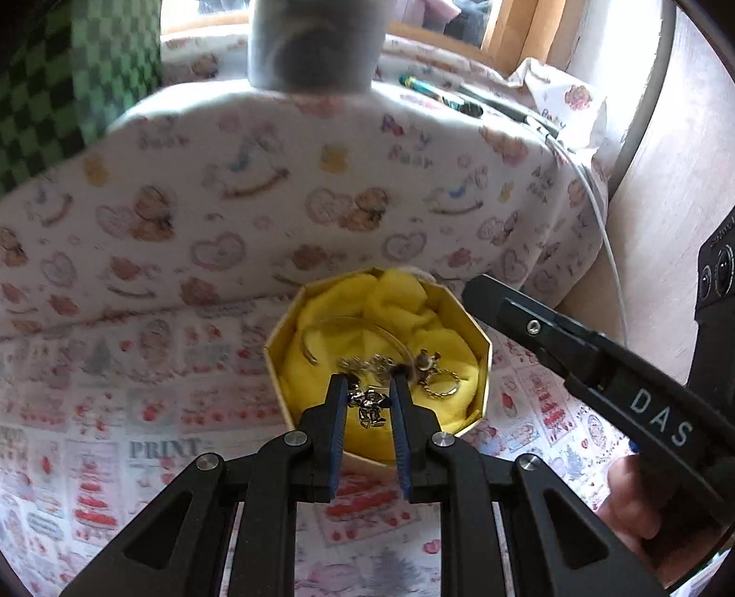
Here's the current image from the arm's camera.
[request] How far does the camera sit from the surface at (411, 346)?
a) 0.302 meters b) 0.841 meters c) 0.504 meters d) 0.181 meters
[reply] d
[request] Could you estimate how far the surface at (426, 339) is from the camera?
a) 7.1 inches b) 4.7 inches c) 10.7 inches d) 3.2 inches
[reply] a
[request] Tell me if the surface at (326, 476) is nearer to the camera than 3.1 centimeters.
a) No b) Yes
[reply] a
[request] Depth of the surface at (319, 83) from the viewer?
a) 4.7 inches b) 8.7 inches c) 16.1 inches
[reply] a
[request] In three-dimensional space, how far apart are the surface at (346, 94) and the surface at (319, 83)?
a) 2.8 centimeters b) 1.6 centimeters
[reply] b
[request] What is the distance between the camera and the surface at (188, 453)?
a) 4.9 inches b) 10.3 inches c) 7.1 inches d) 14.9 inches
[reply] a
